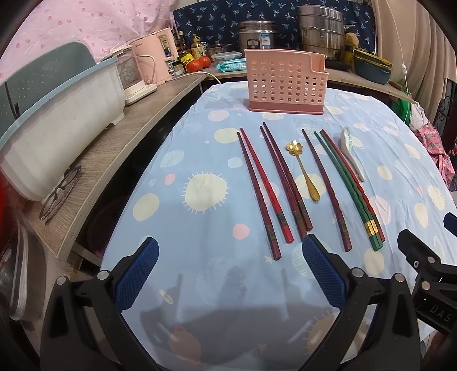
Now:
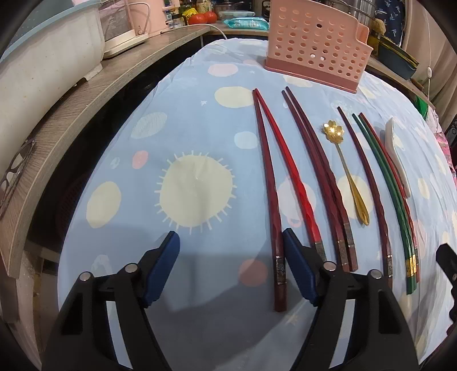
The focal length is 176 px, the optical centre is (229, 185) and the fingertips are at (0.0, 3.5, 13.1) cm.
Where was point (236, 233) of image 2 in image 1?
[230, 211]
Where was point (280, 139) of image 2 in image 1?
[255, 159]
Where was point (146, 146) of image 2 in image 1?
[173, 171]
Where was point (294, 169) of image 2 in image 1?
[264, 175]
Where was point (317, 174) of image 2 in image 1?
[280, 176]
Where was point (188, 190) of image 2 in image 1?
[201, 192]
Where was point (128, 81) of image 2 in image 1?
[151, 127]
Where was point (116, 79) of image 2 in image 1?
[144, 125]
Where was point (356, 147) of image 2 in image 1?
[313, 155]
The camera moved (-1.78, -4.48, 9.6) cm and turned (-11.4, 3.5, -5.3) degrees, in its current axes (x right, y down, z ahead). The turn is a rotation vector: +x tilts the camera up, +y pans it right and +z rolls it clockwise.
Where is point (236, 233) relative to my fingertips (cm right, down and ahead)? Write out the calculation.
In image 1: (230, 211)
Lens distortion: small
Corrected for the turn = (230, 211) rotated by (11.4, -3.5, 5.3) degrees = (218, 175)
Disparity in y = 175 - 233 = -58 px
Pixels from centre = 175 - 185 = -10 px
Depth = (focal length × move down - pixels from centre × move ahead) / disparity = (176 × (-4.48) - (-10) × 9.6) / (-58) = (-788.48 - (-96)) / (-58) = -692.48 / (-58) = 11.9 cm
Right of the camera ≈ 0.5 cm
Down from the camera ≈ 3.4 cm
From the fingertips = (right, down, depth) - fingertips = (0.5, 3.4, 11.9) - (0.0, 3.5, 13.1) = (0.5, -0.1, -1.2) cm
Between the fingers? yes
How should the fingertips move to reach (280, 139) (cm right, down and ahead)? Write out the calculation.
In image 1: (255, 159)
Lens distortion: small
Corrected for the turn = (255, 159) rotated by (11.4, -3.5, 5.3) degrees = (249, 124)
Disparity in x = 249 - 280 = -31 px
Pixels from centre = 249 - 229 = 20 px
Depth = (focal length × move right - pixels from centre × move ahead) / disparity = (176 × (-1.78) - 20 × 9.6) / (-31) = (-313.28 - 192) / (-31) = -505.28 / (-31) = 16.3 cm
Right of the camera ≈ 5.0 cm
Down from the camera ≈ -4.5 cm
From the fingertips = (right, down, depth) - fingertips = (5.0, -4.5, 16.3) - (0.0, 3.5, 13.1) = (5.0, -8.0, 3.2) cm
Between the fingers? no
